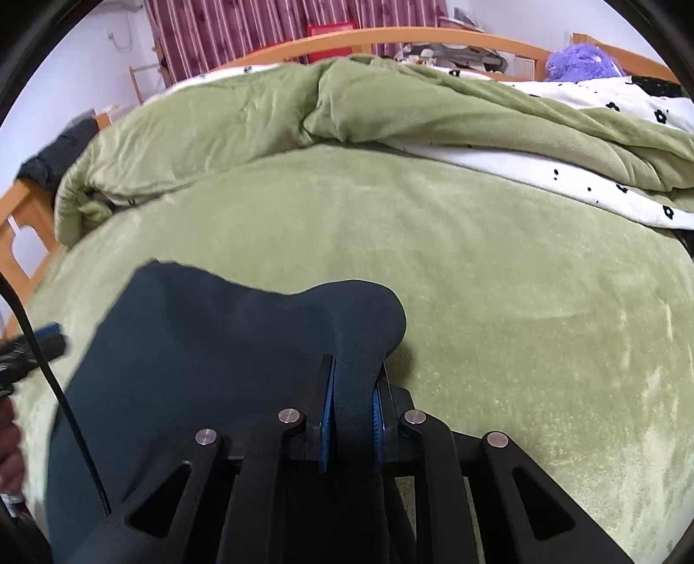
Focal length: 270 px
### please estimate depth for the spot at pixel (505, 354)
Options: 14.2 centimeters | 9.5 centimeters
14.2 centimeters

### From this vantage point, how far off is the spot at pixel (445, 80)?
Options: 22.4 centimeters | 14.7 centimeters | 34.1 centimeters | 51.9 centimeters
34.1 centimeters

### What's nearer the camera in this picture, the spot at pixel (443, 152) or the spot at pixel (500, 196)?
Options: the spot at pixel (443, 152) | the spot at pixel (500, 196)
the spot at pixel (500, 196)

